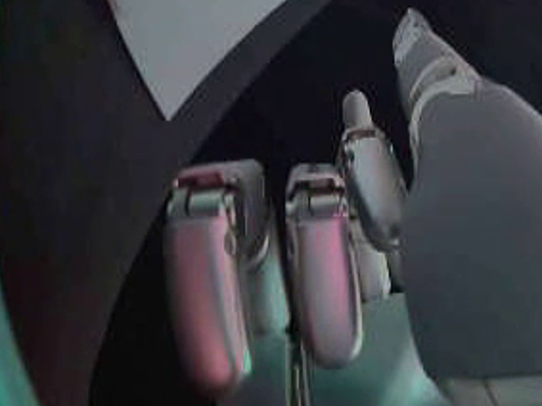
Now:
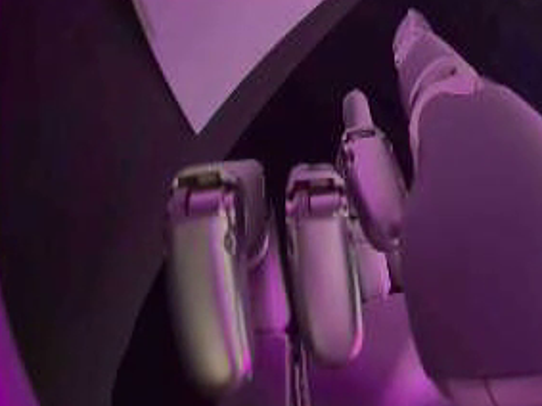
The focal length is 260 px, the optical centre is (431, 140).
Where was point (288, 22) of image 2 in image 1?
[263, 6]
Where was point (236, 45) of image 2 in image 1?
[207, 27]
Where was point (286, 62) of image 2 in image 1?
[264, 50]
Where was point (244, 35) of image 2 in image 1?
[215, 17]
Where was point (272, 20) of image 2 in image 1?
[246, 3]
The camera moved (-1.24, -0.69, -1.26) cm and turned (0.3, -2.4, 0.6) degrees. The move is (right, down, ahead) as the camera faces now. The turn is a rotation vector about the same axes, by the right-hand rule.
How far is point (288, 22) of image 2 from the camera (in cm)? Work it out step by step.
Same point in image 1: (263, 6)
Lens distortion: too large to triangulate
Depth by eye ≈ 25.3 cm
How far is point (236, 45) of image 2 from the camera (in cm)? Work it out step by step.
Same point in image 1: (207, 27)
Lens distortion: too large to triangulate
Depth by eye ≈ 18.3 cm
